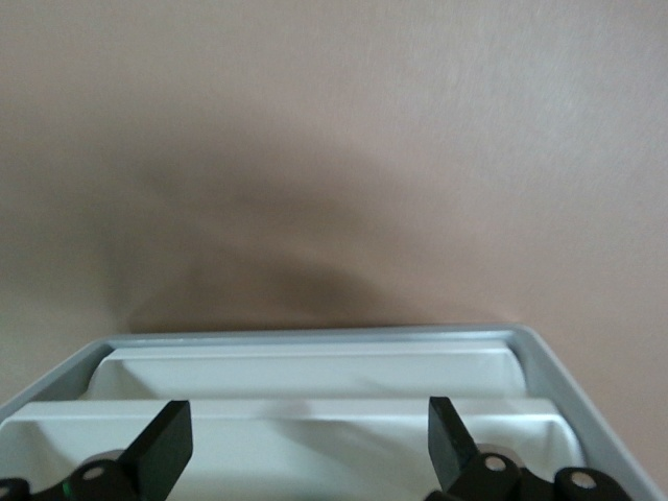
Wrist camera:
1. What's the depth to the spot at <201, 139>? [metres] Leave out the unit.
0.236
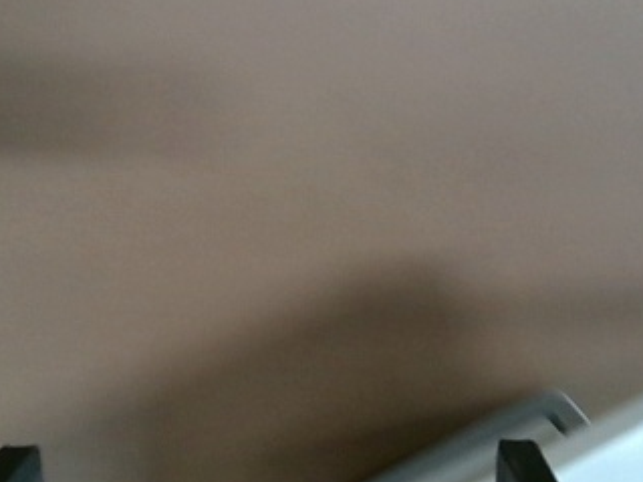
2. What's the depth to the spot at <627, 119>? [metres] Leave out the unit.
0.412
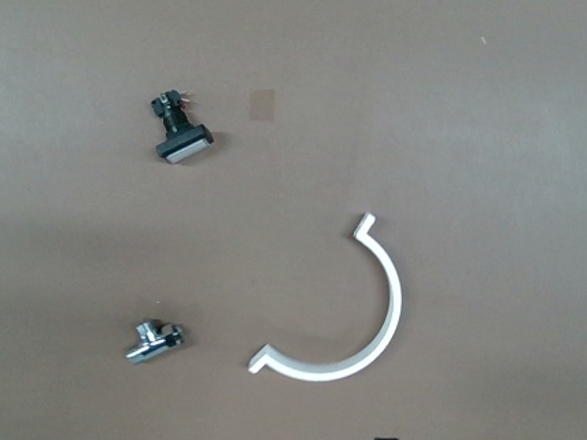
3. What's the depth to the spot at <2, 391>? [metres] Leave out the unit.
0.544
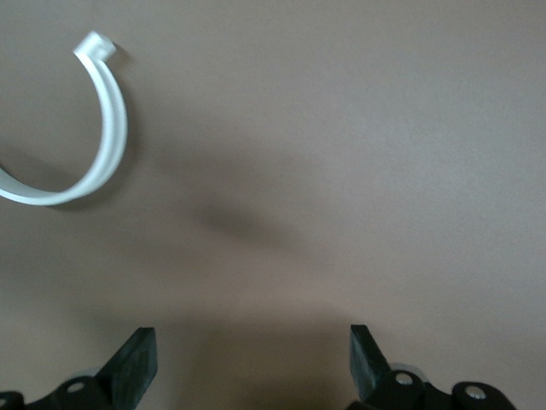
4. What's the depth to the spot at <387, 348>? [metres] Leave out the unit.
0.340
